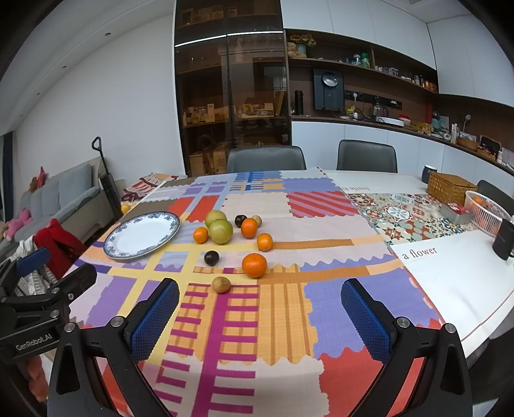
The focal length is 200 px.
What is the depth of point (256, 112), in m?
1.38
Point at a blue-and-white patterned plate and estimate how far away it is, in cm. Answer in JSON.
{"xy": [143, 233], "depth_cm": 44.4}
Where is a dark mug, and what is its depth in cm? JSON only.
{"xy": [425, 175], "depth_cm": 70.7}
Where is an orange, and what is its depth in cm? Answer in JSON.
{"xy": [254, 262], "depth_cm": 30.1}
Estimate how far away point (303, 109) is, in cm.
138.5
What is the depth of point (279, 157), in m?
0.90
